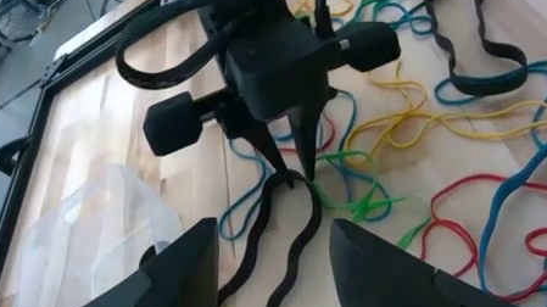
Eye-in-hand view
the surface at 83,268 depth estimate (millimeters): 420
viewer distance to the surface at 262,104 (millimeters): 219
shallower of the surface at 24,127 and the surface at 389,278: surface at 389,278
the surface at 379,301 distance from the surface at 83,268 (millimeters): 426
range to the surface at 284,215 (millimeters): 336
farther from lens, the surface at 437,90 or the surface at 379,301: surface at 437,90
3D distance between the surface at 262,104 and the surface at 437,90 (millimeters): 180
